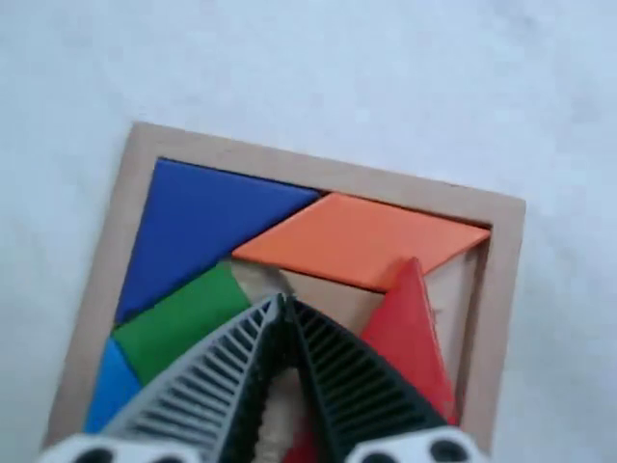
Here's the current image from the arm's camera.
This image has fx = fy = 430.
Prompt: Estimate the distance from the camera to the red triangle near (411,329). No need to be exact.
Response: ~119 millimetres

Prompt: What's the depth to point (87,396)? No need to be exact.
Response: ~127 millimetres

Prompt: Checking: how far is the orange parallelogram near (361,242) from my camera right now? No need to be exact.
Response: ~133 millimetres

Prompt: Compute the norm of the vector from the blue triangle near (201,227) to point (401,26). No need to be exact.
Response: ~97 millimetres

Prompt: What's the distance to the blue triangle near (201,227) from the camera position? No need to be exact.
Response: ~133 millimetres

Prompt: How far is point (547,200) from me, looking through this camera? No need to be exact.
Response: ~144 millimetres

